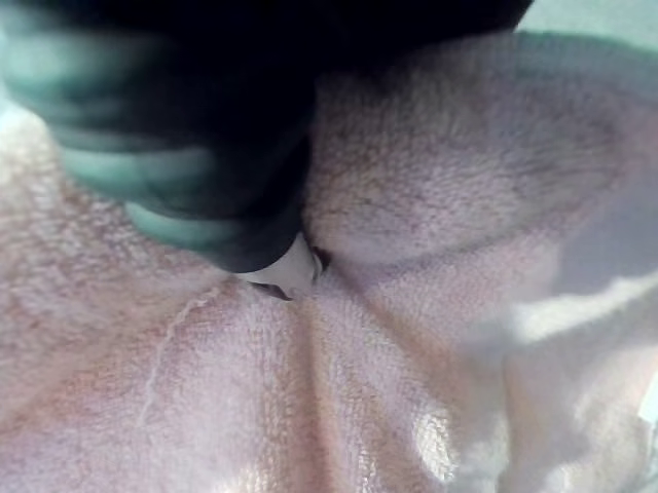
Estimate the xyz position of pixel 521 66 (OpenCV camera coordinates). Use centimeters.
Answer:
(5.9, -5.6, 9.1)

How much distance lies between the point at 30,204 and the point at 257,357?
2.69 inches

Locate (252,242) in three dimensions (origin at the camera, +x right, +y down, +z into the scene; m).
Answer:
(-0.016, -0.003, 0.070)

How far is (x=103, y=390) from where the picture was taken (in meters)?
0.10

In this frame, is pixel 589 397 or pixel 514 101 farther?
pixel 589 397

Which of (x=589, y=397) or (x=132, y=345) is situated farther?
(x=589, y=397)

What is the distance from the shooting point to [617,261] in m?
0.12

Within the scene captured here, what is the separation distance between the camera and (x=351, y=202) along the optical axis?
0.281 feet

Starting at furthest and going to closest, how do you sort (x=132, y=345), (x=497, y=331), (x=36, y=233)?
1. (x=497, y=331)
2. (x=132, y=345)
3. (x=36, y=233)

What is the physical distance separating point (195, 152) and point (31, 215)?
0.05 meters

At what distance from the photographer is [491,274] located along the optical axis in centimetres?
11.4

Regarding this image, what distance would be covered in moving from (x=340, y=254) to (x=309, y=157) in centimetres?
3.1

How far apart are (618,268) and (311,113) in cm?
13.5

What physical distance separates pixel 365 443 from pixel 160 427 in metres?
0.06

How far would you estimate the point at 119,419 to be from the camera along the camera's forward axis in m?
0.09

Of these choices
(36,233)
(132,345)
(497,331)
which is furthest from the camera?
(497,331)

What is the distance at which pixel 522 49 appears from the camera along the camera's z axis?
89 mm

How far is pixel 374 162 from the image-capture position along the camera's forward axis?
0.09 m

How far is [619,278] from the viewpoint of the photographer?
120 mm

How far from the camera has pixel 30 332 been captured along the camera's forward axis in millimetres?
86

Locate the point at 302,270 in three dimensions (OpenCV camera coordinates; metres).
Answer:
(-0.005, 0.004, 0.088)

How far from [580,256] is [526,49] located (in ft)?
0.25

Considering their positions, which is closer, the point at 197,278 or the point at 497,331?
the point at 197,278
